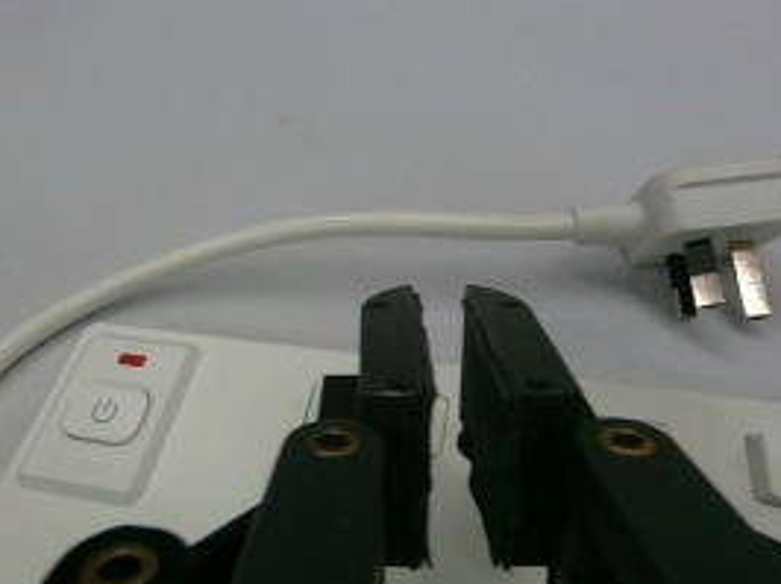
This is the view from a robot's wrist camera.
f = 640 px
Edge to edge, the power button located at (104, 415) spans 0.5 in.
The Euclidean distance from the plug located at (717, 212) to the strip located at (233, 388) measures 4.8 in.
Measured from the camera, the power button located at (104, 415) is 5.5 in away.
